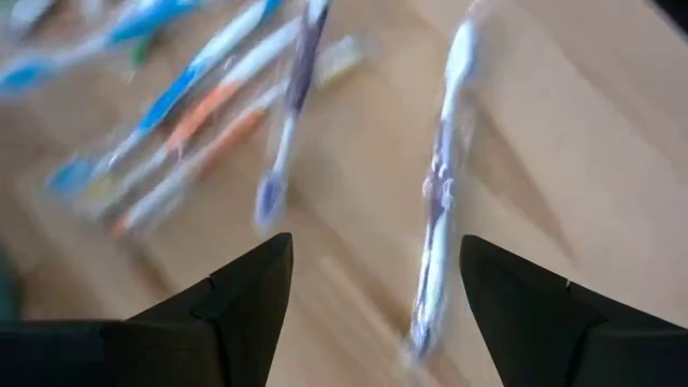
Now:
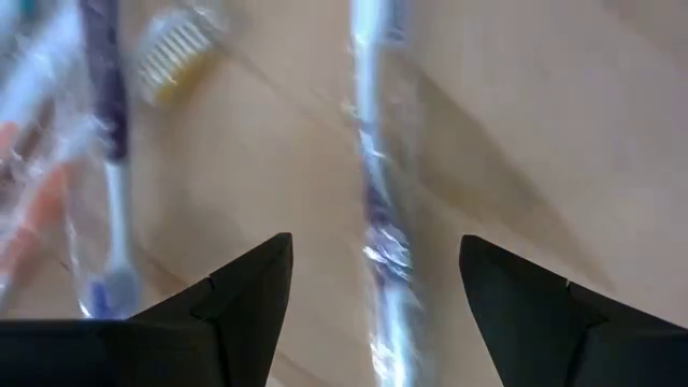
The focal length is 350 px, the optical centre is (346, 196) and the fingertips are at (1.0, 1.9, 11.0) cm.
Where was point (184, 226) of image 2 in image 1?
[313, 163]
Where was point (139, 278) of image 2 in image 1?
[283, 187]
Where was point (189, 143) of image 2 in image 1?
[330, 116]
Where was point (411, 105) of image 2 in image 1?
[470, 123]
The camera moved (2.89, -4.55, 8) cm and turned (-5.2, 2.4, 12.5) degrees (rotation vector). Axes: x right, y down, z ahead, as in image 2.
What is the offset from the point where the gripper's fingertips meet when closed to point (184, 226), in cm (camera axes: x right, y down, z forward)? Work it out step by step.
Match in image 1: (313, 163)
Lens distortion: small
Corrected for the turn = (313, 163) rotated by (5.2, -2.4, -12.5) degrees = (288, 140)
Parallax in x = 288 − 184 = 104 px
Pixels from centre = 288 − 346 = -58 px
Depth = (focal length × move right − pixels from centre × move ahead) / parallax = (350 × 2.89 − (-58) × 8) / 104 = (1011.5 − (-464)) / 104 = 1475.5 / 104 = 14.2 cm
Right of the camera = (x − centre x) × depth / focal length = (184 − 346) × 14.2 / 350 = -6.6 cm
Down from the camera = (y − centre y) × depth / focal length = (226 − 196) × 14.2 / 350 = 1.2 cm
From the fingertips = (right, down, depth) − fingertips = (-6.6, 1.2, 14.2) − (1.0, 1.9, 11.0) = (-7.6, -0.7, 3.2) cm
Between the fingers? no
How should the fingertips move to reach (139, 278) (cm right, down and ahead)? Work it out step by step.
Match in image 1: (283, 187)
Lens distortion: small
Corrected for the turn = (283, 187) rotated by (5.2, -2.4, -12.5) degrees = (264, 171)
Parallax in x = 264 − 139 = 125 px
Pixels from centre = 264 − 346 = -82 px
Depth = (focal length × move right − pixels from centre × move ahead) / parallax = (350 × 2.89 − (-82) × 8) / 125 = (1011.5 − (-656)) / 125 = 1667.5 / 125 = 13.3 cm
Right of the camera = (x − centre x) × depth / focal length = (139 − 346) × 13.3 / 350 = -7.9 cm
Down from the camera = (y − centre y) × depth / focal length = (278 − 196) × 13.3 / 350 = 3.1 cm
From the fingertips = (right, down, depth) − fingertips = (-7.9, 3.1, 13.3) − (1.0, 1.9, 11.0) = (-8.9, 1.2, 2.3) cm
Between the fingers? no
